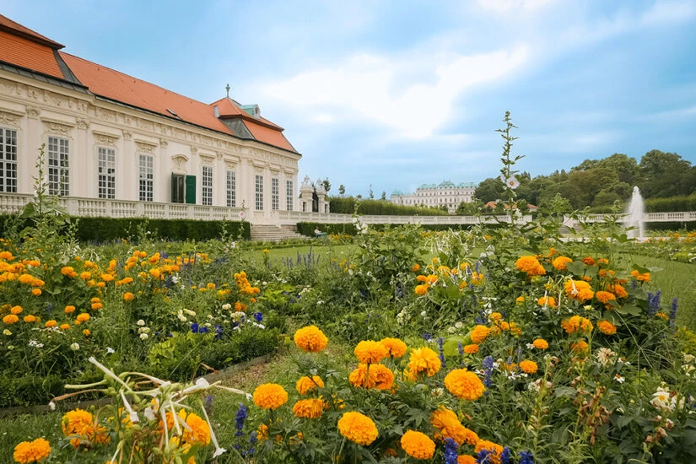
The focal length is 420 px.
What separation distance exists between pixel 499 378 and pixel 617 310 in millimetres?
1464

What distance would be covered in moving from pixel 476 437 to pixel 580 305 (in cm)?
193

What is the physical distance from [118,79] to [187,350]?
2397cm

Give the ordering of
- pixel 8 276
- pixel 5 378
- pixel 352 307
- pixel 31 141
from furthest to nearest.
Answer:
1. pixel 31 141
2. pixel 352 307
3. pixel 8 276
4. pixel 5 378

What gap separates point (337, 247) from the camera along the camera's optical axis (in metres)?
13.7

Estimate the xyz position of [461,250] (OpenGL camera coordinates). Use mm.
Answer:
(1387, -233, -5148)

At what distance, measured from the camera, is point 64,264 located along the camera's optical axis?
3889 mm

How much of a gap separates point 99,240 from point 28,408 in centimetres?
1399

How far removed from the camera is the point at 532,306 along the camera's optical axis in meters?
2.86

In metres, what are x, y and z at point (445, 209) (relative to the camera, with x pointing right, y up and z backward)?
(18.17, 4.15, -77.94)

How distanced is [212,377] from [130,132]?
2057cm

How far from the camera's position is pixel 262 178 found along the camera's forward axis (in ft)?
99.2

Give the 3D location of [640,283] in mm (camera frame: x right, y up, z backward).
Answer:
(2325, -412, -3334)

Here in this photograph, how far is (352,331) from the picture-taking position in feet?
14.0

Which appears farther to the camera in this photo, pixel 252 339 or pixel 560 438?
pixel 252 339

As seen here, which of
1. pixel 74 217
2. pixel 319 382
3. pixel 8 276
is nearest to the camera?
pixel 319 382

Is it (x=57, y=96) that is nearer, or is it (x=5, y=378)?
(x=5, y=378)

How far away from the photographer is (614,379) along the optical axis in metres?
1.80

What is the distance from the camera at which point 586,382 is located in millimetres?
1682

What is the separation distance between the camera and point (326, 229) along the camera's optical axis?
80.5ft

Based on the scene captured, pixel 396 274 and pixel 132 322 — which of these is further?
pixel 396 274

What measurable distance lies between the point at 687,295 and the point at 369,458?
5.46m

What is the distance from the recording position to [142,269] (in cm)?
450
